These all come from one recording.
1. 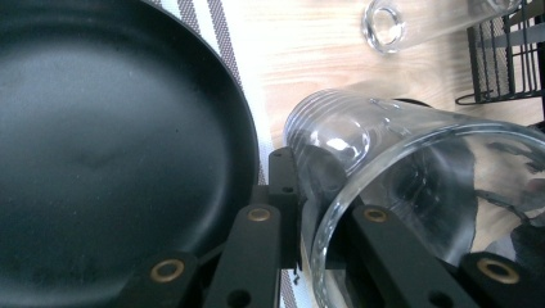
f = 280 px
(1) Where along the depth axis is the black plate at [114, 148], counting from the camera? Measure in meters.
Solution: 0.181
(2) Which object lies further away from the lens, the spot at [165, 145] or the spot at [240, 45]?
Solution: spot at [240, 45]
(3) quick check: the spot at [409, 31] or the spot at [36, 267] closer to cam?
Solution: spot at [36, 267]
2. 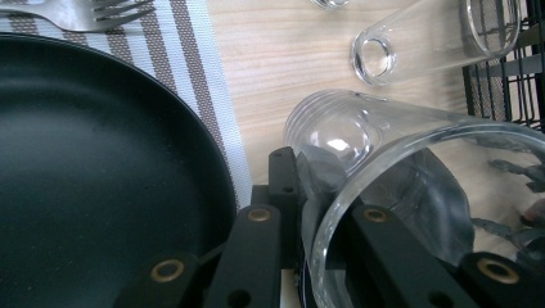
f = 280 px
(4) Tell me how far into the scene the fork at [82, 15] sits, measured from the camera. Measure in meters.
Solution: 0.172
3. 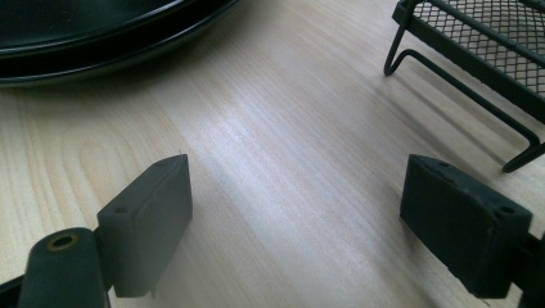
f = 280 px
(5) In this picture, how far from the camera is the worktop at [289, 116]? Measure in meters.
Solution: 0.124
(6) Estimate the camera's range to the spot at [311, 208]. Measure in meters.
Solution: 0.104
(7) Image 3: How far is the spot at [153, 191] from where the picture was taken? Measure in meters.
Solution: 0.064
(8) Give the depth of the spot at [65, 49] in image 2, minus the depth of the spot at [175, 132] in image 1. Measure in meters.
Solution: -0.048
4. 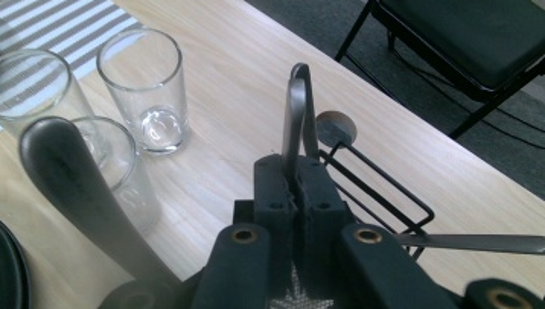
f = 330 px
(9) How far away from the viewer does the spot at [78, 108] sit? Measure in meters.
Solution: 0.242
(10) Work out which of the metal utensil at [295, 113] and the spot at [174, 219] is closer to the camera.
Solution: metal utensil at [295, 113]
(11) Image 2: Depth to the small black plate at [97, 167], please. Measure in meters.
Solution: 0.170
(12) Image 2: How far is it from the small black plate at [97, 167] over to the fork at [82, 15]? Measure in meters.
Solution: 0.096
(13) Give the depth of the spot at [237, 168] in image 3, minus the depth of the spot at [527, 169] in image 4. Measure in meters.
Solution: -1.120
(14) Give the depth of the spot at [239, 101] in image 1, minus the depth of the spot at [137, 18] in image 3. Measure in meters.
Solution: 0.100
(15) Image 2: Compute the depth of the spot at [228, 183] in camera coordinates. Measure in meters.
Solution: 0.187
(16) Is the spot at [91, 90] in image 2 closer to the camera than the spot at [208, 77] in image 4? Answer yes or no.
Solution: Yes
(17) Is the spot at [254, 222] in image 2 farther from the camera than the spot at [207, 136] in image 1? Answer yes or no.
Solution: No
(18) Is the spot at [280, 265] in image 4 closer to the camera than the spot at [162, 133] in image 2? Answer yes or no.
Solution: Yes
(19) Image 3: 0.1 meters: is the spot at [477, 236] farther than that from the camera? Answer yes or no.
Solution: No
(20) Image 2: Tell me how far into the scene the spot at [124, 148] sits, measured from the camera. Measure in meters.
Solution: 0.176
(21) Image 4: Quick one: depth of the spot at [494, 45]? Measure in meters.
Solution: 0.839
